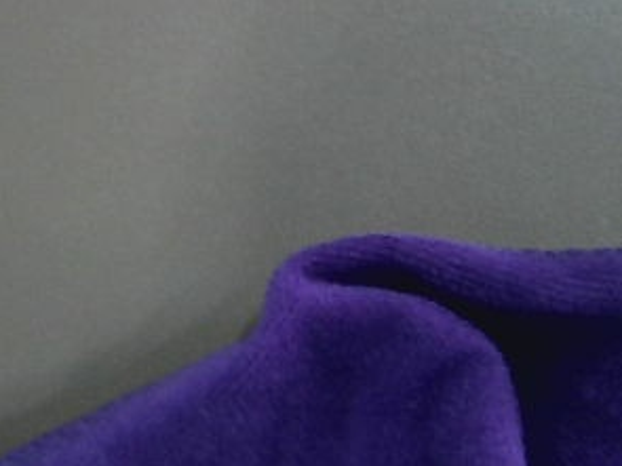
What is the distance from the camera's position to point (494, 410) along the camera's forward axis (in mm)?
154

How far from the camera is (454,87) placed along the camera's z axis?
189mm

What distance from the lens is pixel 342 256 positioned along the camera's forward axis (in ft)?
0.546

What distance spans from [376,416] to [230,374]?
0.082 feet

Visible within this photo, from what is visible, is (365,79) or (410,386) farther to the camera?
(365,79)

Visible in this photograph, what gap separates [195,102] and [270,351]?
0.054 metres

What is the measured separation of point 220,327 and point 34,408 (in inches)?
1.47

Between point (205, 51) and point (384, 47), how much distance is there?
0.116ft

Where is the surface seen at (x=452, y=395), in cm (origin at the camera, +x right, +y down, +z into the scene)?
(2.2, 2.5, 15.6)

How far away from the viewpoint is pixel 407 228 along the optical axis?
0.187 meters

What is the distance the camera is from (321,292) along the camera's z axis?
6.39 inches

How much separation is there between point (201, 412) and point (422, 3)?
8.9 centimetres

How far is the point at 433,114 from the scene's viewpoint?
189 mm

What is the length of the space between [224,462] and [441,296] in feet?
0.148

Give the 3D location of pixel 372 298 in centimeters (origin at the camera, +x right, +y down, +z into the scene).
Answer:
(1.0, 1.1, 16.1)

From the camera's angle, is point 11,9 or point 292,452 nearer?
point 292,452

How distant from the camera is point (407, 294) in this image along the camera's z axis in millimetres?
165

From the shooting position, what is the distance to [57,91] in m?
0.190

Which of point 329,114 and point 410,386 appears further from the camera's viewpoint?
point 329,114

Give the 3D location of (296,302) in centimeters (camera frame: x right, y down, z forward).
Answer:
(-0.2, 1.1, 16.3)

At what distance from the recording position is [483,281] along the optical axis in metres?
0.161
